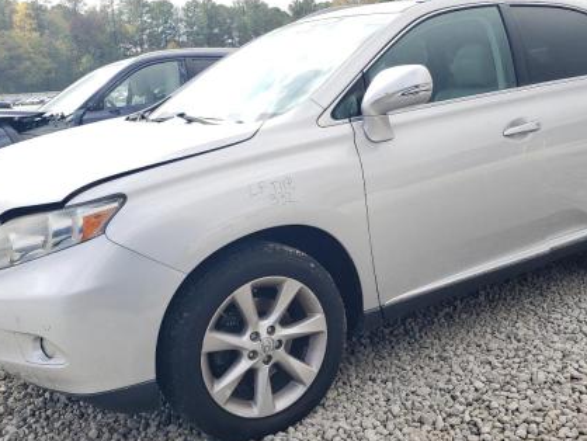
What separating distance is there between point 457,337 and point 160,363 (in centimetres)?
164

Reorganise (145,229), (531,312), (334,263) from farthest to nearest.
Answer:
(531,312), (334,263), (145,229)

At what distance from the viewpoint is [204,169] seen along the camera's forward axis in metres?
2.48

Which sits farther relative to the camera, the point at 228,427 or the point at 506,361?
the point at 506,361

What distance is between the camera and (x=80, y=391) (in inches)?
92.3

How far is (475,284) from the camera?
3103mm

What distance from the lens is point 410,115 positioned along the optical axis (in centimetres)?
288

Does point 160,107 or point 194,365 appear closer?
point 194,365

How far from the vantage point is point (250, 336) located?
252 centimetres

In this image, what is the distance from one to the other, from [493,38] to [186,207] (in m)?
1.89

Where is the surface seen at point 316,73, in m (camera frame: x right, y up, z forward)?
(0.11, 0.66, 2.94)

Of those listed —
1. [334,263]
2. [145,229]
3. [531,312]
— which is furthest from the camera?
[531,312]

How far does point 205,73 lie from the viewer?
12.5ft

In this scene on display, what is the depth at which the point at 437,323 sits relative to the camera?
11.7 feet

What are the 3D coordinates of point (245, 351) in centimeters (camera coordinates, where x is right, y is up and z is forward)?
(-18, -50, 252)

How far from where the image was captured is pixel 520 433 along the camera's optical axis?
99.8 inches

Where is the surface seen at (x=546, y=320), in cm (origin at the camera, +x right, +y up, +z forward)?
(136, -54, 347)

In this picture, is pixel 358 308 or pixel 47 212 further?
pixel 358 308

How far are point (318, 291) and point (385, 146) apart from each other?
26.9 inches

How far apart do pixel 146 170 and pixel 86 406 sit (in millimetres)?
1281

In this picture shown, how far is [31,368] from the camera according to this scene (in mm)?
2370

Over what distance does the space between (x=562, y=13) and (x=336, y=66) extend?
1.57 m

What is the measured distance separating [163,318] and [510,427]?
1.42 m
